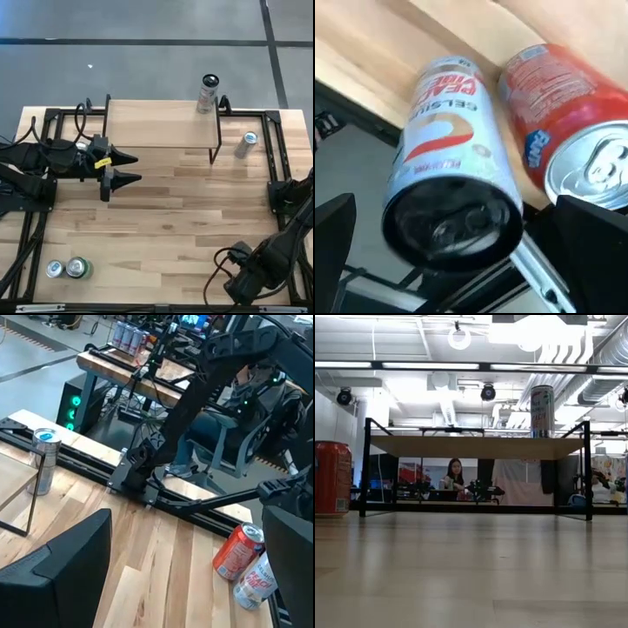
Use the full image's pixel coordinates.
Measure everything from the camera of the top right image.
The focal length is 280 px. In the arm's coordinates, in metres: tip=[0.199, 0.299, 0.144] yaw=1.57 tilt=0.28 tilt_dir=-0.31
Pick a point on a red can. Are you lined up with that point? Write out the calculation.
Red can: at (579, 130)
Where the gripper would land: (463, 203)
Error right in the picture ≈ 0.051 m
Error up in the picture ≈ 0.015 m
Picture right, in the arm's axes = (cos(yaw), sin(yaw)) = (cos(1.57), sin(1.57)) = (0.001, 1.000)
Picture up, in the arm's axes = (-sin(yaw), cos(yaw)) = (-1.000, 0.001)
Move = error right × picture right + error up × picture up = 0.051 × (0.001, 1.000) + 0.015 × (-1.000, 0.001) = (-0.015, 0.051) m
Target = tip + move = (0.199, 0.299) + (-0.015, 0.051) = (0.184, 0.350) m
Distance to move = √((-0.015)² + 0.051²) = 0.053 m
Lined up (within 0.02 m)? 0.053 ≥ 0.02, so no
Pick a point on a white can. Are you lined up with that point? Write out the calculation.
White can: at (451, 174)
Where the gripper would land: (463, 203)
Error right in the picture ≈ -0.005 m
Error up in the picture ≈ 0.015 m
Picture right, in the arm's axes = (cos(yaw), sin(yaw)) = (cos(1.57), sin(1.57)) = (0.001, 1.000)
Picture up, in the arm's axes = (-sin(yaw), cos(yaw)) = (-1.000, 0.001)
Move = error right × picture right + error up × picture up = -0.005 × (0.001, 1.000) + 0.015 × (-1.000, 0.001) = (-0.015, -0.005) m
Target = tip + move = (0.199, 0.299) + (-0.015, -0.005) = (0.184, 0.294) m
Distance to move = √((-0.015)² + (-0.005)²) = 0.016 m
Lined up (within 0.02 m)? 0.016 < 0.02, so yes
